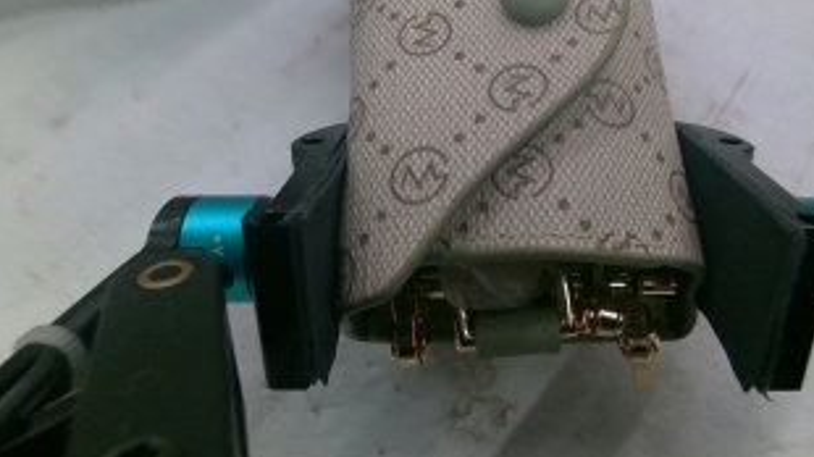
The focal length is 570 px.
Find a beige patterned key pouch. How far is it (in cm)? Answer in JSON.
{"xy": [521, 245], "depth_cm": 7.2}
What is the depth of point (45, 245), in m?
0.12
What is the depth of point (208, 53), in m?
0.15
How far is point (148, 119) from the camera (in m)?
0.14
